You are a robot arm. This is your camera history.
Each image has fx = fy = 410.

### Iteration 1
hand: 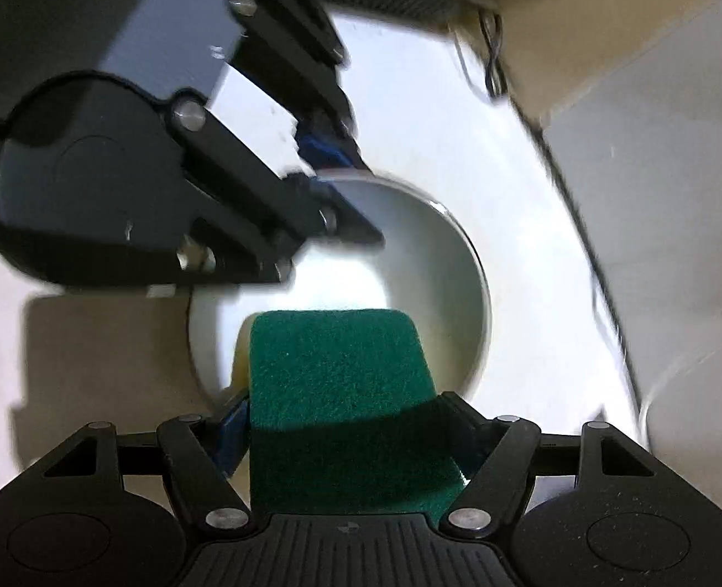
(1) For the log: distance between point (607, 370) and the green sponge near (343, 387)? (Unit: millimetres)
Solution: Close to 359 mm.

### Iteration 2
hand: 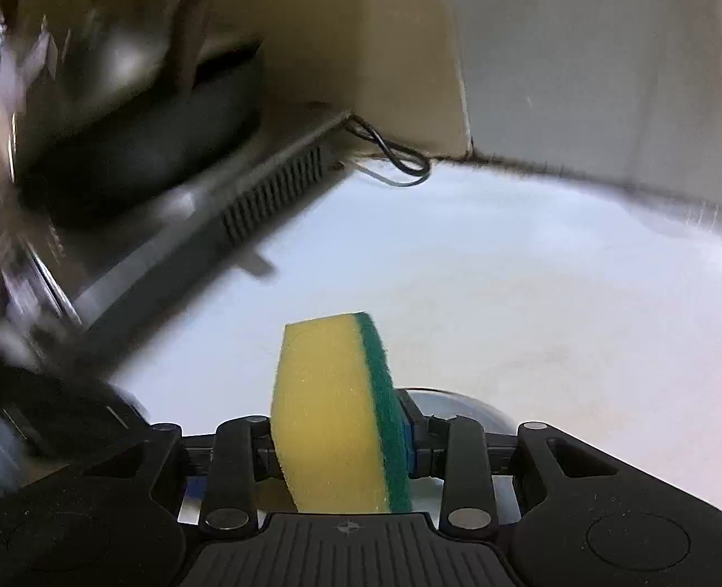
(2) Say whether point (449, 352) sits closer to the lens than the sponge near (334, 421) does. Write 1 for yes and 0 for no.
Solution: 0
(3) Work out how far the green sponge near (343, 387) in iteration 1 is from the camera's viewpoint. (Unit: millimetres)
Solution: 120 mm, roughly.

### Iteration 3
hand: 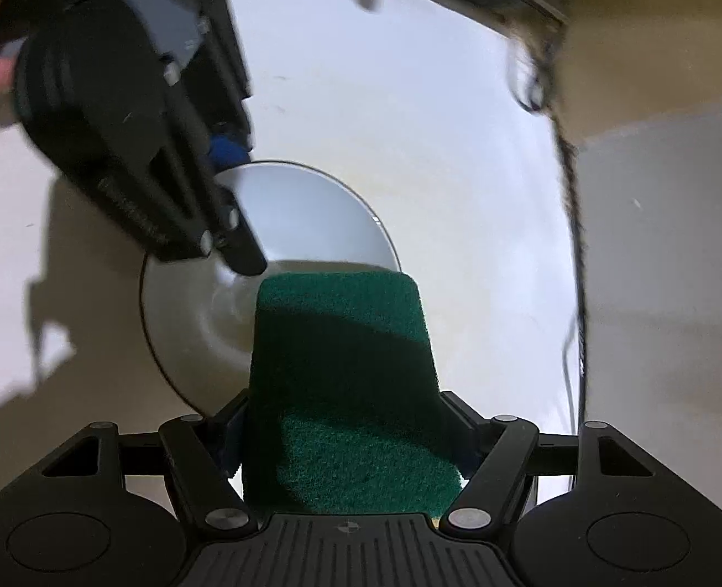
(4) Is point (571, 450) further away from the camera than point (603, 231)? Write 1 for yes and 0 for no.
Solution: 0

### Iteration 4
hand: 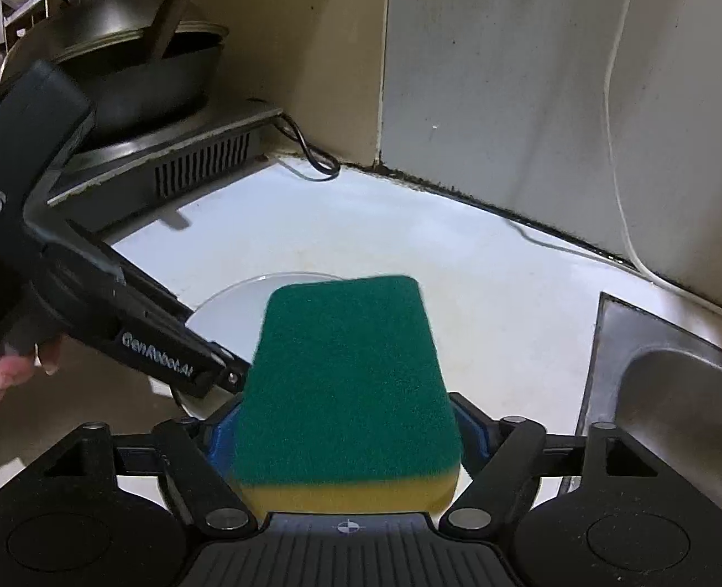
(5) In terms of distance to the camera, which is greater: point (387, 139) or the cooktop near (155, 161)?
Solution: Point (387, 139) is deeper.
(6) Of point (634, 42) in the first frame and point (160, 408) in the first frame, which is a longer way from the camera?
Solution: Point (634, 42) in the first frame is the more distant one.
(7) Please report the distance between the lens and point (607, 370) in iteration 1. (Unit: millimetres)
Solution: Approximately 363 mm.
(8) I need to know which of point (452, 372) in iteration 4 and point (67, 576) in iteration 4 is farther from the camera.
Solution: Point (452, 372) in iteration 4 is farther.
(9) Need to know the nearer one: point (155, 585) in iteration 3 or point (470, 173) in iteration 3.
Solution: Point (155, 585) in iteration 3 is closest.
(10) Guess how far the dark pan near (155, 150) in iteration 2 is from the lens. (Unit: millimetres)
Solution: Close to 279 mm.
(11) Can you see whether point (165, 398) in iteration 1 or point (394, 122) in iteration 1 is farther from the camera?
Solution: Point (394, 122) in iteration 1 is the farther one.
